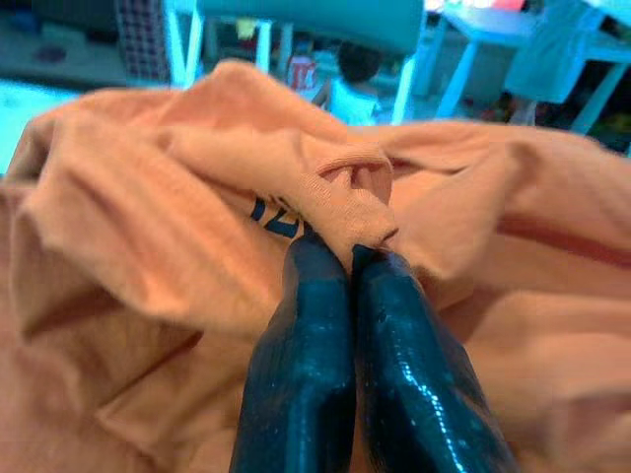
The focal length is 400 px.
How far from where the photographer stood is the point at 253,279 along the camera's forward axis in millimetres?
99

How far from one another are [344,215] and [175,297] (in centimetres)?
4.7

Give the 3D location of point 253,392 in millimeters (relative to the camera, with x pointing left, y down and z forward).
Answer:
(10, 24, 61)

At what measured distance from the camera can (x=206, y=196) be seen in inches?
4.34

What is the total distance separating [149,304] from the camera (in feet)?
0.320

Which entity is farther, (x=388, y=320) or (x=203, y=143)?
(x=203, y=143)

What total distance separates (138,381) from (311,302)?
78 millimetres

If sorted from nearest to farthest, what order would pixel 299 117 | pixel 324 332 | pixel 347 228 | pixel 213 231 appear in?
pixel 324 332, pixel 347 228, pixel 213 231, pixel 299 117

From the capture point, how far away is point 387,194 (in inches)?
4.35

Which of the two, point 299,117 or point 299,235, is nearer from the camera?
point 299,235

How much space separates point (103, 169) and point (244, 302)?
5.0 cm

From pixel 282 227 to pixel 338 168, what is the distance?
0.022 meters

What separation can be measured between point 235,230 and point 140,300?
0.094 ft

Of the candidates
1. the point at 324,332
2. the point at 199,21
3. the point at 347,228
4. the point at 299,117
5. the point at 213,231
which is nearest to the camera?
the point at 324,332

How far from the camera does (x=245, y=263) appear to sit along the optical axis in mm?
101

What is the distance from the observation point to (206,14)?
0.777 metres

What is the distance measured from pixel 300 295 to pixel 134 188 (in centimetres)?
6.3

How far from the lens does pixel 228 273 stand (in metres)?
0.100

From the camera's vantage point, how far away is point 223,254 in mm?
102

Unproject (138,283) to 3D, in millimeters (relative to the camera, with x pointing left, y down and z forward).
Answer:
(44, 11, 97)

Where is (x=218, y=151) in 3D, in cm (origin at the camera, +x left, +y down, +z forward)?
(2.7, -2.3, 10.8)

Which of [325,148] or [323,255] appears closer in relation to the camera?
[323,255]

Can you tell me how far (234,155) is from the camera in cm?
10.7
